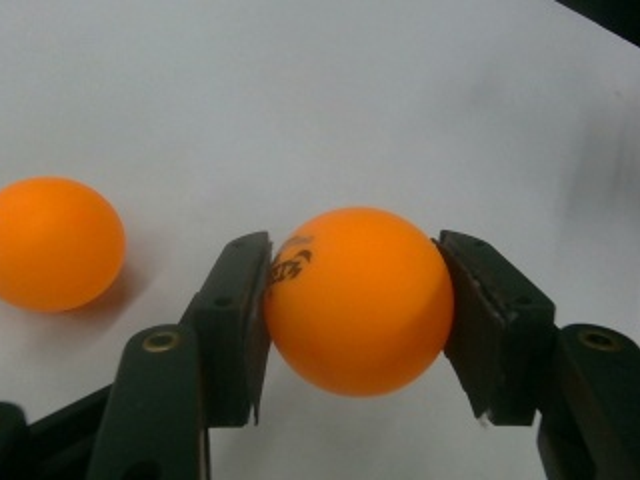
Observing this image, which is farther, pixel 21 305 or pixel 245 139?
pixel 245 139

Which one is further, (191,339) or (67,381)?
(67,381)

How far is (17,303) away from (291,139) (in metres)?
0.13

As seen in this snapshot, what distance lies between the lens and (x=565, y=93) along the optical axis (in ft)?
0.94

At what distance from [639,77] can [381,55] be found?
0.703 feet

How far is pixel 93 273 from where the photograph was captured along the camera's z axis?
0.12 meters

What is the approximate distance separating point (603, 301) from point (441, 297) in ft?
0.56

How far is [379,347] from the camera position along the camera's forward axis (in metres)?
0.07

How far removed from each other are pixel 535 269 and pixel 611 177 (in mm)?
101

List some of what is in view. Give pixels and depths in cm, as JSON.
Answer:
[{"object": "orange ball", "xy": [359, 299], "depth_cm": 6.8}]

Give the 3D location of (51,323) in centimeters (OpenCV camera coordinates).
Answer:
(-8.5, 2.6, 13.5)

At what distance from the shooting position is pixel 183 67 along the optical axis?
20.9 centimetres

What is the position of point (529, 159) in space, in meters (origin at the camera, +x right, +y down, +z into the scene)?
(0.116, -0.045, 0.241)

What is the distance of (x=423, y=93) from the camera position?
9.75 inches

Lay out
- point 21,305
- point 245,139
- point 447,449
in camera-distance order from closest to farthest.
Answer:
point 21,305, point 447,449, point 245,139

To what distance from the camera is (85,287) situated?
0.401 ft

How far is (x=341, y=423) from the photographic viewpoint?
0.470 feet

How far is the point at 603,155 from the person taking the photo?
10.33 inches
